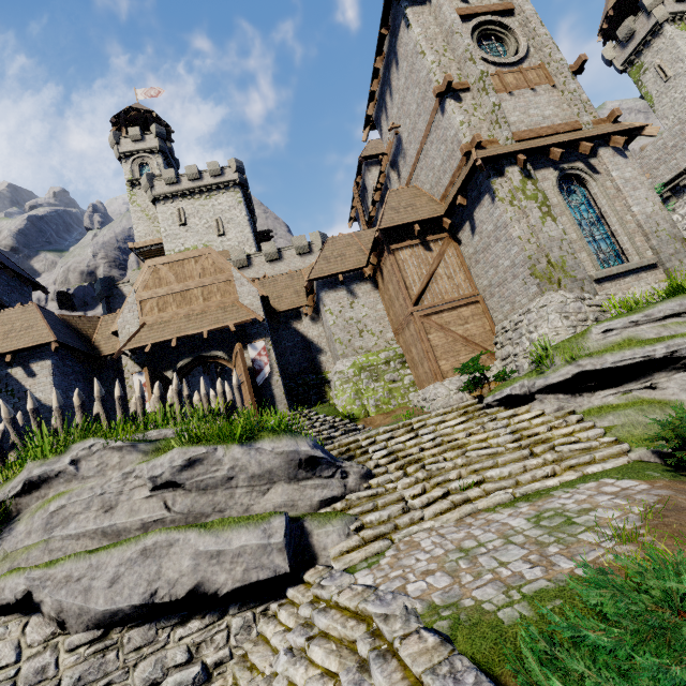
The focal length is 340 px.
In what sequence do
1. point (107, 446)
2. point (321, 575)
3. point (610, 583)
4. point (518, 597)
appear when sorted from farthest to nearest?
point (107, 446)
point (321, 575)
point (518, 597)
point (610, 583)

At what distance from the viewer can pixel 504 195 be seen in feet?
38.5

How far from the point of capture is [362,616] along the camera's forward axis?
468 centimetres

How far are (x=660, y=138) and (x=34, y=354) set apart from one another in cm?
3486

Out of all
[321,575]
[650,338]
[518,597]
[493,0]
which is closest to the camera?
[518,597]

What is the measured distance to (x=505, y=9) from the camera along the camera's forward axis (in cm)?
1416

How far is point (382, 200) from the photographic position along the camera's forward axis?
21.9 m

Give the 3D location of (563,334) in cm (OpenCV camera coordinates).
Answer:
(638, -23, 994)

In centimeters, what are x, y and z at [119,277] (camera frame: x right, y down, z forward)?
(-5168, -1524, 7931)

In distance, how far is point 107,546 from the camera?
19.4ft

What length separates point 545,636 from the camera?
2805 millimetres

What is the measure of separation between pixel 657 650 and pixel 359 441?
834 centimetres

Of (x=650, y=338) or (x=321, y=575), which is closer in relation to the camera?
(x=321, y=575)

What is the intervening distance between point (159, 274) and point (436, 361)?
13.3 meters

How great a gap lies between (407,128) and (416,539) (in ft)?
56.5

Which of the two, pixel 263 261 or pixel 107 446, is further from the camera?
pixel 263 261

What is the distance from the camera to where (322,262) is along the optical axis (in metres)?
17.3

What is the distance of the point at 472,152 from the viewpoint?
12406 millimetres

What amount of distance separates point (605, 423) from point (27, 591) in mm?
12128

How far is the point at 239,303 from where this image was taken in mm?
15938

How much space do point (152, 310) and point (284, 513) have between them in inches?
506

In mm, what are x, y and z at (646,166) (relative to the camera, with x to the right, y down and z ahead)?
(18895, -10964, 21328)

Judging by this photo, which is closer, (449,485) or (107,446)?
(107,446)
